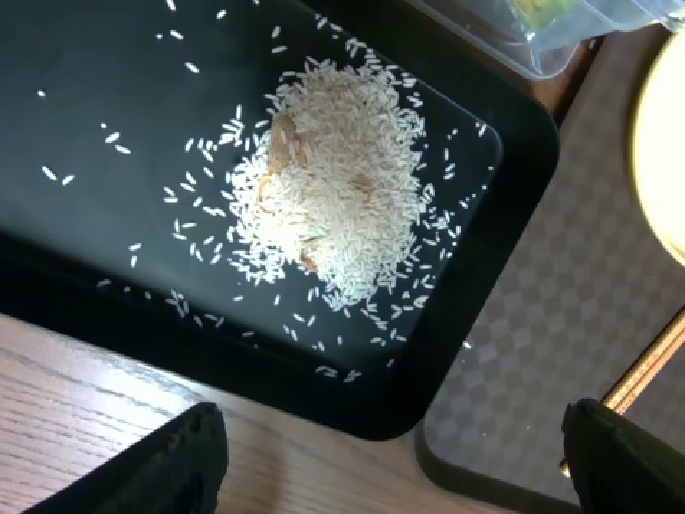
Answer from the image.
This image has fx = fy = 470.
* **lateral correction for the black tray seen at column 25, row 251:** left 6.6 inches
